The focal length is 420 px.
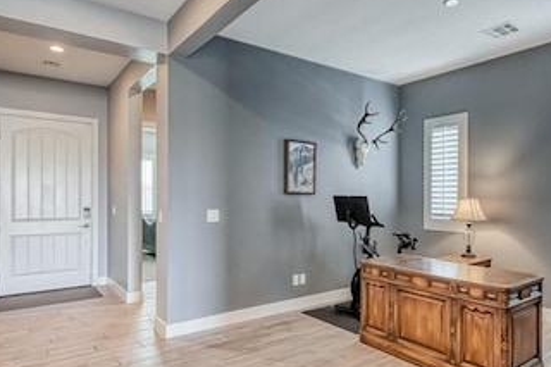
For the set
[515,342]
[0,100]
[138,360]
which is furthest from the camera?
[0,100]

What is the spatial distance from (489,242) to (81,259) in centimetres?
520

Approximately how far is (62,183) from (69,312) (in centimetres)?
186

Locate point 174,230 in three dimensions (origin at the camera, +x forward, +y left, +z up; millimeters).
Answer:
(3851, 877, -438)

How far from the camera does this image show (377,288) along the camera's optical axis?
3.39 meters

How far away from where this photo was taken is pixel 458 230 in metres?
4.85

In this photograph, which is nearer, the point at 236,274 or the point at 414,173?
the point at 236,274

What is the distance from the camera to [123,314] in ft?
14.9

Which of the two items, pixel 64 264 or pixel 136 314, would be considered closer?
pixel 136 314

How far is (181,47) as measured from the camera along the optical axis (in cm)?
361

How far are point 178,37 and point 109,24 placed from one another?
53cm

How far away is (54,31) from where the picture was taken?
338 centimetres

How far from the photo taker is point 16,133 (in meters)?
5.44

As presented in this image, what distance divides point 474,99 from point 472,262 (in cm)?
195

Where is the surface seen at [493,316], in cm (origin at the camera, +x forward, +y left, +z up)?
(249, -140, -85)

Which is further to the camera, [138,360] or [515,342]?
[138,360]

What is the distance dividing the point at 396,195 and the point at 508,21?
267 centimetres

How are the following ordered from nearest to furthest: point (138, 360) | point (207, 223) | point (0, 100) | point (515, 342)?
point (515, 342), point (138, 360), point (207, 223), point (0, 100)

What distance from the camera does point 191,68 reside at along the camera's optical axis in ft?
13.2

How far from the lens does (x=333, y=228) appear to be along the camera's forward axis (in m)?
4.99

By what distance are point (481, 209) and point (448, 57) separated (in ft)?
5.67

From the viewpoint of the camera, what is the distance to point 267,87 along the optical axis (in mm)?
4546

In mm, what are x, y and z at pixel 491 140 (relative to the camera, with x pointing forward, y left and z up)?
(4498, -2444, 466)
